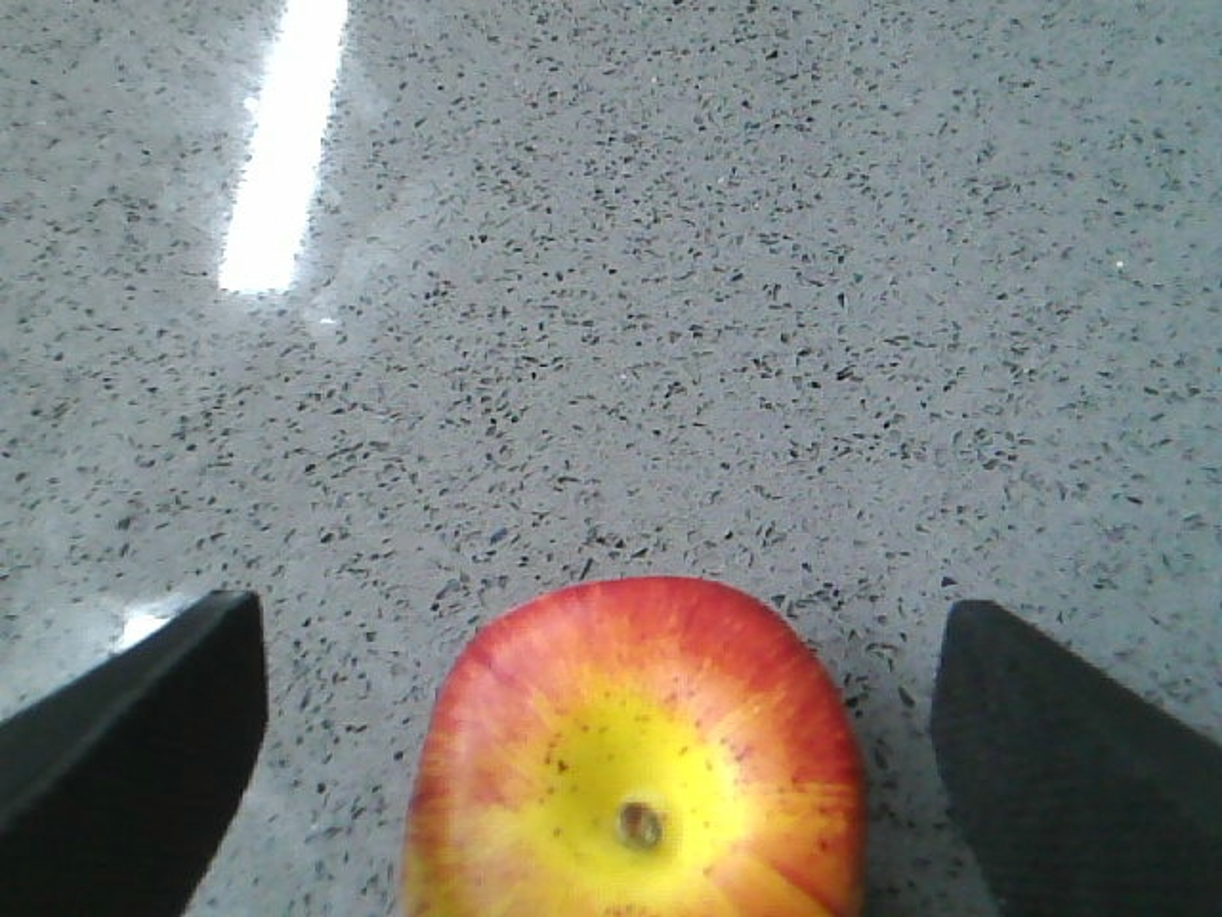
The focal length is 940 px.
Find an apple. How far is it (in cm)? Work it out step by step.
Location: (638, 753)
Endpoints: (424, 746), (856, 746)
Size in pixels = 856 - 424 = 432 px
True size ≈ 5.9 cm
Distance from the camera = focal length * true size / size in pixels = 940 * 5.9 / 432 = 12.8 cm
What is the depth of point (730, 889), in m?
0.12
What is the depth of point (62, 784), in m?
0.07
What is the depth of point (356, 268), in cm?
24.6
